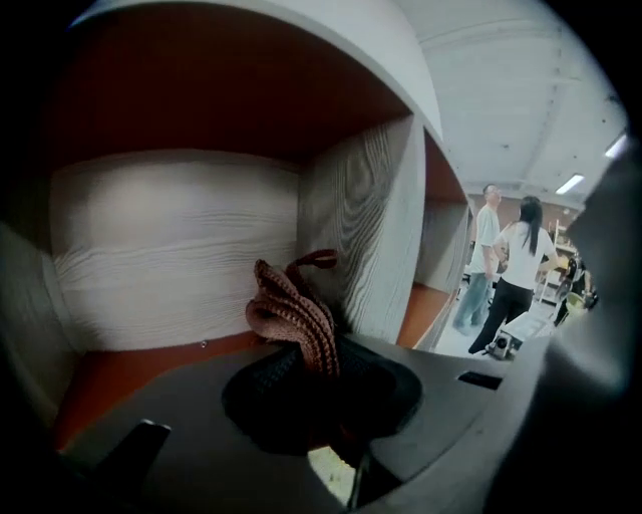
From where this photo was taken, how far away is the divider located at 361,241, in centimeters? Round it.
around 11 cm

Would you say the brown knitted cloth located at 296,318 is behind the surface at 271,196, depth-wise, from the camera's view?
nope

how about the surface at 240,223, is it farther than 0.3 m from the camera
nope

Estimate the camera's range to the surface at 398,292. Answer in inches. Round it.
around 3 in

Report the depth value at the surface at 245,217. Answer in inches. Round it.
around 6 in

